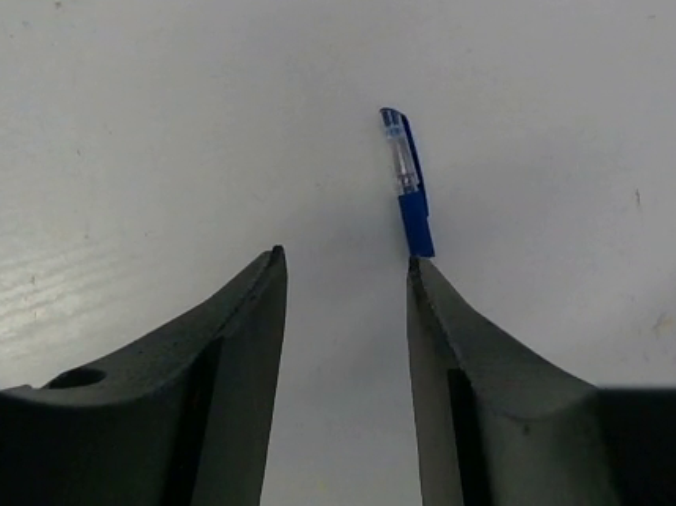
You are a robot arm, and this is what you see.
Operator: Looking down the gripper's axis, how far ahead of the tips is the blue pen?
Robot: ~8.8 centimeters.
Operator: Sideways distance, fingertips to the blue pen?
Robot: 2.3 centimeters to the right.
